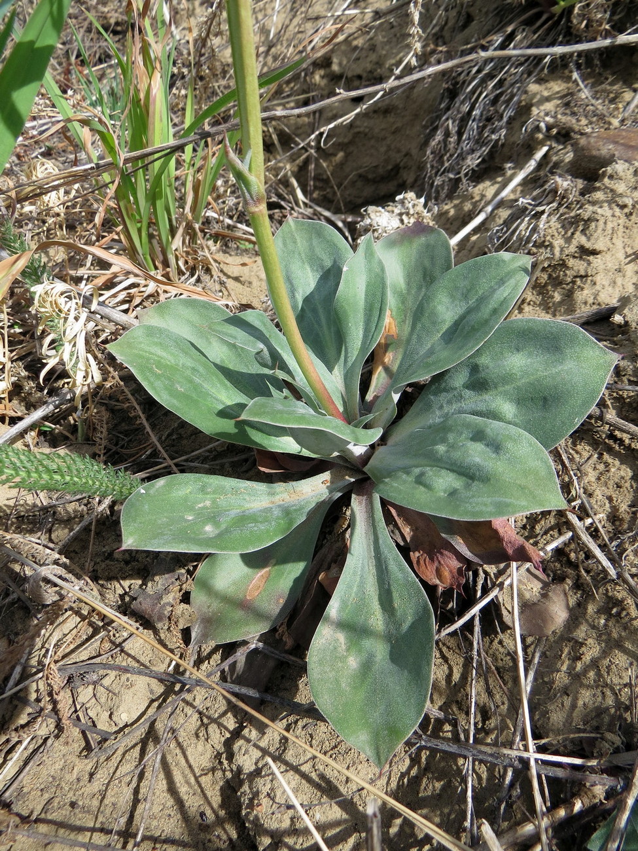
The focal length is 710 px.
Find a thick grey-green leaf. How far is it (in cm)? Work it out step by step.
Position in the image: (374, 643)
Opposite edges: (369, 488), (374, 763)
Size in the image = sqrt((374 - 369)^2 + (763 - 488)^2) = 275 px
True size: about 8.6 cm
Depth = focal length * true size / size in the image = 710 * 8.6 / 275 = 22.2 cm
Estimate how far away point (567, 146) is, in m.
0.319
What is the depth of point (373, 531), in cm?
24.7
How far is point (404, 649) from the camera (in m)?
0.216
